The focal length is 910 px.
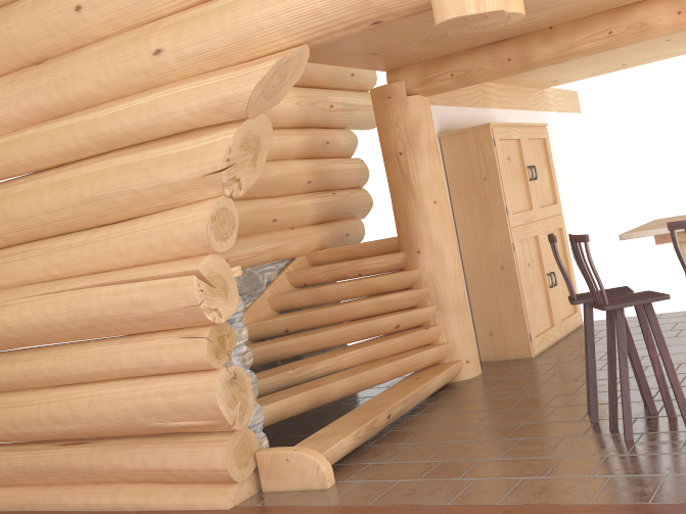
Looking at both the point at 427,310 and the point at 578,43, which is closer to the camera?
the point at 578,43

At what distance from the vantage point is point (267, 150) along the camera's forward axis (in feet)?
19.9

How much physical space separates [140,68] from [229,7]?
80 cm

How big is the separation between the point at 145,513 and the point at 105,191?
2.18 meters

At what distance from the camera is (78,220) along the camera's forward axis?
646 centimetres

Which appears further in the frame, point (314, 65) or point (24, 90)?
point (314, 65)

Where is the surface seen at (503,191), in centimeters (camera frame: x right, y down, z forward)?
(162, -66, 909)

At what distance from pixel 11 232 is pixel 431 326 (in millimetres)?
3848

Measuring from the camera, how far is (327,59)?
7520 millimetres

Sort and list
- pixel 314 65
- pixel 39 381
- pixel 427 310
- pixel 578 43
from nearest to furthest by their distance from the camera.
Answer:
pixel 39 381 < pixel 578 43 < pixel 427 310 < pixel 314 65

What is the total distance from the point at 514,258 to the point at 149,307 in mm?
4338

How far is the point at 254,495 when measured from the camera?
20.0 feet

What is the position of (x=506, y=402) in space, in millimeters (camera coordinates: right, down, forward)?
(1329, 1177, 7375)

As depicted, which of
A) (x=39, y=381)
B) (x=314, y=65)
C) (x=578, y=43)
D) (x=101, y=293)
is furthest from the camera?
(x=314, y=65)

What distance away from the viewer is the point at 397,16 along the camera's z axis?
16.6ft

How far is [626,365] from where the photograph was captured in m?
5.68

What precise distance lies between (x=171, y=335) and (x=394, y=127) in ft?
11.5

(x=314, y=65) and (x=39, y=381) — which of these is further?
(x=314, y=65)

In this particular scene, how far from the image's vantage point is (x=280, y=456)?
6.01 meters

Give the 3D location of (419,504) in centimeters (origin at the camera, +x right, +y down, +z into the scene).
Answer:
(44, 141, 523)

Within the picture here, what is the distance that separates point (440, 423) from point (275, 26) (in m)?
3.40

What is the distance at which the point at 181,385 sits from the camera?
235 inches

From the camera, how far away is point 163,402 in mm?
6034
